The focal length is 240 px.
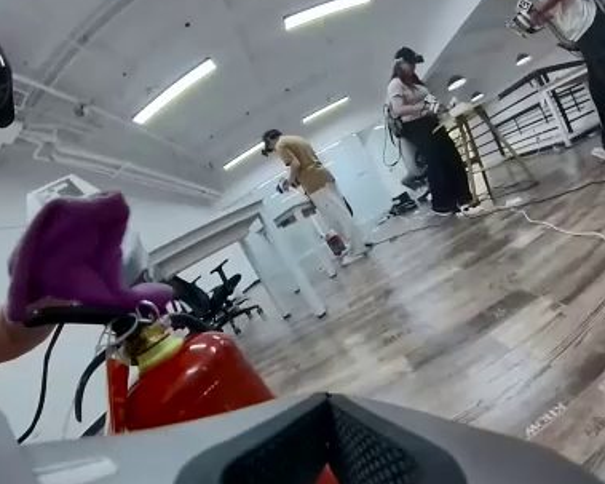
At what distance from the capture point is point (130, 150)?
3721 mm

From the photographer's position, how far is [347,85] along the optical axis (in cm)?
544.4

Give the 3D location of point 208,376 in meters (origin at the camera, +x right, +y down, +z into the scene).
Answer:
(-0.074, 0.098, 0.160)

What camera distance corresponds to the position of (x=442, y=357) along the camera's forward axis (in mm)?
501

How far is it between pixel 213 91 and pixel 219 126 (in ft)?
3.991

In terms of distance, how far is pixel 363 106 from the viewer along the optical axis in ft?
18.018

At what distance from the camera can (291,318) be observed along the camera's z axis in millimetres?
1626

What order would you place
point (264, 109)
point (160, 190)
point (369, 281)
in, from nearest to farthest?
1. point (369, 281)
2. point (160, 190)
3. point (264, 109)

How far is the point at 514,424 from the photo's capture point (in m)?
0.235

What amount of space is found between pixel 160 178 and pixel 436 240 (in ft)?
14.557

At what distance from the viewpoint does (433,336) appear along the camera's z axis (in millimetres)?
603

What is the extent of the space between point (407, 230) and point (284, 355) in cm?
174.7

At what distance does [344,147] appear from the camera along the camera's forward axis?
5.567 metres

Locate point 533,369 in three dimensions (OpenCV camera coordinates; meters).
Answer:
(0.448, 0.235, 0.298)

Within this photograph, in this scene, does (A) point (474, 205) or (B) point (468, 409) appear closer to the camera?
(B) point (468, 409)

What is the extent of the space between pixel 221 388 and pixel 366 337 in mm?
762

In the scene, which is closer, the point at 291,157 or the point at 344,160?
the point at 291,157

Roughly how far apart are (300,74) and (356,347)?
5659mm

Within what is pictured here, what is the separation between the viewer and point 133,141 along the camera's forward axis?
147.26 inches

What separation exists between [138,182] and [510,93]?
5.853 m

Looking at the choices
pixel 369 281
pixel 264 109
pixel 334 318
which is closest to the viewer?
pixel 334 318

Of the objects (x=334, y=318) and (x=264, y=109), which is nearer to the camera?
(x=334, y=318)

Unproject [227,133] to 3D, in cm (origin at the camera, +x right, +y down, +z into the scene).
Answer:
(-178.6, -257.8, 554.9)
